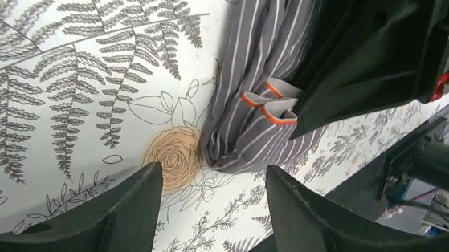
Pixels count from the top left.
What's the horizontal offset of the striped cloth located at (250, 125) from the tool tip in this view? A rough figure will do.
right: 2 centimeters

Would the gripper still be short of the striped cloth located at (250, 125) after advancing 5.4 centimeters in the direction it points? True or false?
false

